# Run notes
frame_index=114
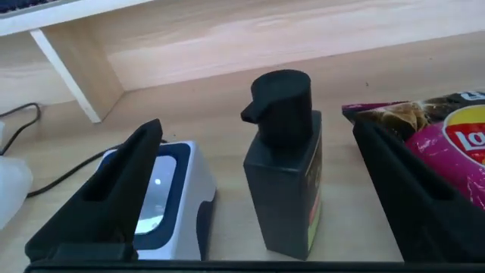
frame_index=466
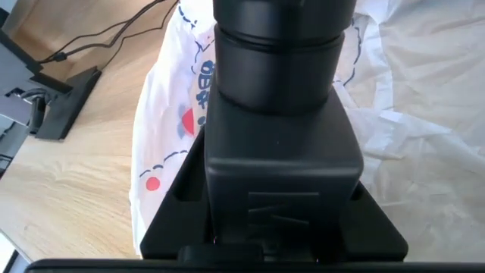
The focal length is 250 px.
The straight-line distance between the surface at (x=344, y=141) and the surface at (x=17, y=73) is 19.4 inches.
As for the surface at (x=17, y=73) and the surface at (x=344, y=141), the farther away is the surface at (x=17, y=73).
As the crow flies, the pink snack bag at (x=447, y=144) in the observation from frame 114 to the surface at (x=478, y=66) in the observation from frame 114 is 9.2 inches.
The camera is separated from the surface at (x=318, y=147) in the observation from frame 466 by 2.4 inches.
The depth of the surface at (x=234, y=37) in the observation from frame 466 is 2.4 inches.
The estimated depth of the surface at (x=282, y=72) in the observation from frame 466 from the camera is 2.4 inches.
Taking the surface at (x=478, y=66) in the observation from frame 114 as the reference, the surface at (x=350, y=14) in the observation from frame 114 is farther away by 2.4 inches.
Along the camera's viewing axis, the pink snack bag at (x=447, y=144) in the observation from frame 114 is 6.3 inches out.
